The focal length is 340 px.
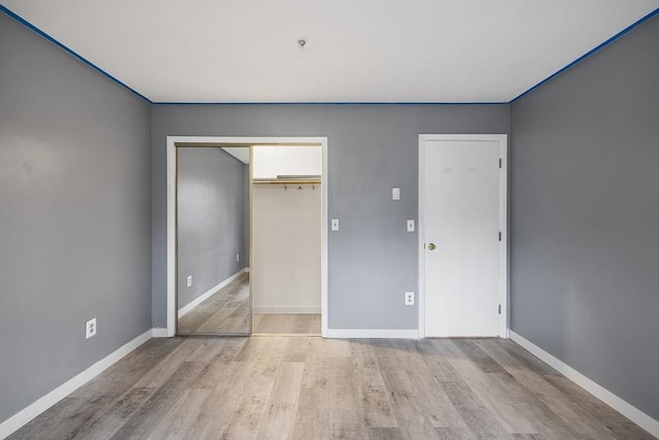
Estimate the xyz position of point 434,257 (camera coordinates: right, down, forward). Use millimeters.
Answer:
(1029, 365, 3371)

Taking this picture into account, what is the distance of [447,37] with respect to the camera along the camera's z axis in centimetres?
214

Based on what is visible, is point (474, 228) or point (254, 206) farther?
point (254, 206)

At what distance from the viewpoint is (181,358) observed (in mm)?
2912

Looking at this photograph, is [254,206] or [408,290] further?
[254,206]

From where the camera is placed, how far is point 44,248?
2121mm

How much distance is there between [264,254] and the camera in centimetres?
412

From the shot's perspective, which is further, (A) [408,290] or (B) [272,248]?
(B) [272,248]

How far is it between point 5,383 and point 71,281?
0.68 m

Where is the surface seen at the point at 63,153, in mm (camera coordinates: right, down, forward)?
(-1774, -446, 2281)

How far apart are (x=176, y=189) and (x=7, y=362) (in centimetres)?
193

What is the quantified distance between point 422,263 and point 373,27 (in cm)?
216

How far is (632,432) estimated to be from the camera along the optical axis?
6.32 ft

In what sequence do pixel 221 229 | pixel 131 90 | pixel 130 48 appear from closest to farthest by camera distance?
pixel 130 48, pixel 131 90, pixel 221 229

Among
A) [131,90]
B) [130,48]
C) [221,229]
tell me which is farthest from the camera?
[221,229]

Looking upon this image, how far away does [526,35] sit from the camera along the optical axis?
213cm

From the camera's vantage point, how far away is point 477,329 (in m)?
3.38

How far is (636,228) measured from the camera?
200 cm

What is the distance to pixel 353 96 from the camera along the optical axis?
317cm

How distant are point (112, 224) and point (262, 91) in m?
1.68

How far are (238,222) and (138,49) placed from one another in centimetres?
201

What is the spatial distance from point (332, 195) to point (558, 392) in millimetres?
2346

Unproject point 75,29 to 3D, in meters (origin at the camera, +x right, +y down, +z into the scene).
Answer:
(-1.52, -1.14, 2.05)
